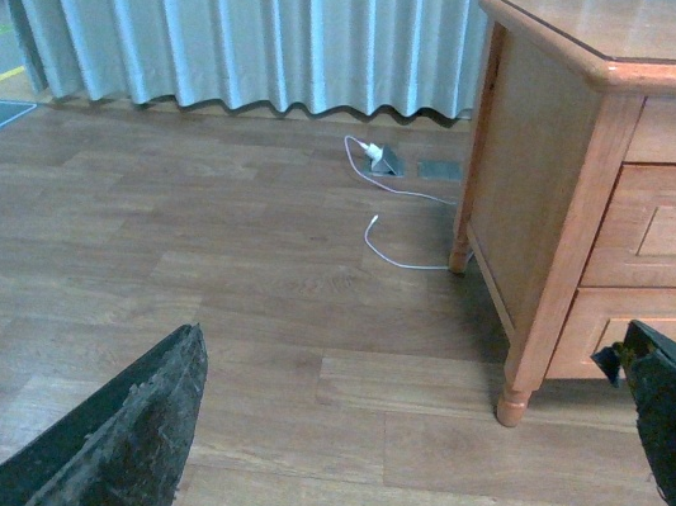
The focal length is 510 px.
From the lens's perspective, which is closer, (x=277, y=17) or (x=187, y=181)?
(x=187, y=181)

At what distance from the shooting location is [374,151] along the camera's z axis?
141.7 cm

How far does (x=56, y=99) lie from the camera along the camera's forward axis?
70.21 inches

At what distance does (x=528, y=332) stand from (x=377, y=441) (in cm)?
26.2

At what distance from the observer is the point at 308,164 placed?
141.8cm

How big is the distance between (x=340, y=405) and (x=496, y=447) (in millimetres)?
228

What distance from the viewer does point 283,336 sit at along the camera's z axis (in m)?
0.87

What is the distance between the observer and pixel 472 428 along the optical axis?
2.364 feet

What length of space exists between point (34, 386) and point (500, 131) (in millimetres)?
800

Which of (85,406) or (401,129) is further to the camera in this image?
(401,129)

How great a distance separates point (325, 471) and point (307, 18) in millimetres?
1324

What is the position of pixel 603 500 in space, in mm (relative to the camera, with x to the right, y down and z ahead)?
(336, 313, 629)

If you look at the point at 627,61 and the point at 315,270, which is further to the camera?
the point at 315,270

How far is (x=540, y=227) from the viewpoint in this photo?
1.858 feet

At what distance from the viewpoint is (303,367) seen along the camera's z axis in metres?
0.82

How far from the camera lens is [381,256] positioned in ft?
3.50

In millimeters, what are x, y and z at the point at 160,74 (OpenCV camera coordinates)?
(-594, -599, 1699)

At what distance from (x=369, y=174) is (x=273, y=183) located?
262 millimetres

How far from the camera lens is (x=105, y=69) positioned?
1.71m

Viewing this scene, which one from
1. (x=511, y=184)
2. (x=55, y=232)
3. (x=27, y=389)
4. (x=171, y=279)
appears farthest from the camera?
(x=55, y=232)

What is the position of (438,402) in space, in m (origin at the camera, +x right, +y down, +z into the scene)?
(0.151, 0.225, 0.758)

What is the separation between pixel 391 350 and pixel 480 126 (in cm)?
39.9

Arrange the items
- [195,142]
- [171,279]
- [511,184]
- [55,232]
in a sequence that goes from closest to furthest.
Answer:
[511,184]
[171,279]
[55,232]
[195,142]
